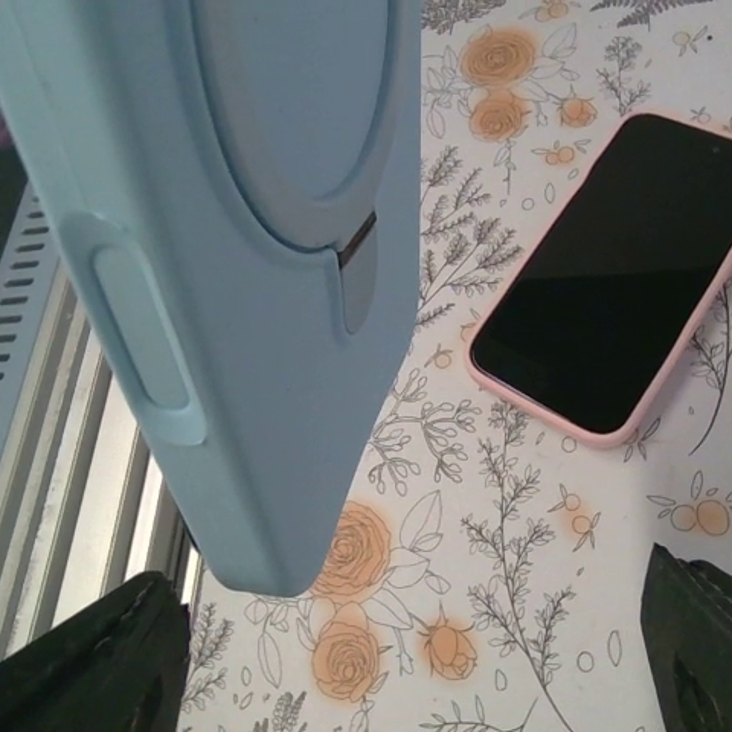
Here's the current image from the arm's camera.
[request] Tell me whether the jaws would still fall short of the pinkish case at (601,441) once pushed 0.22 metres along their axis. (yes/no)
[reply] No
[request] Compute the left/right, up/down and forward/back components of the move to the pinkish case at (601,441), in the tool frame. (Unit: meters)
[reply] Right by 0.065 metres, then down by 0.057 metres, then forward by 0.140 metres
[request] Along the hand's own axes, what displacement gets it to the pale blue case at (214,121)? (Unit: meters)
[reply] Left by 0.019 metres, then up by 0.067 metres, then back by 0.011 metres
